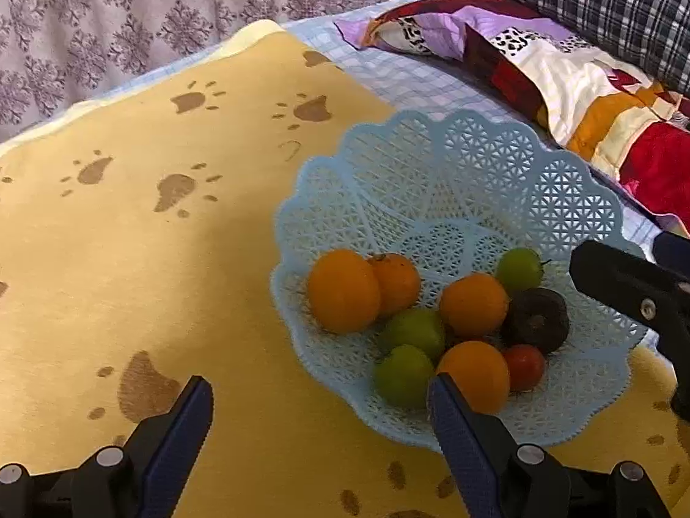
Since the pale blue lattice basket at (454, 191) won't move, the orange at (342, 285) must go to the right in the image to meet it.
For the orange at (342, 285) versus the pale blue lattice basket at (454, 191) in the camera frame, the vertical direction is down.
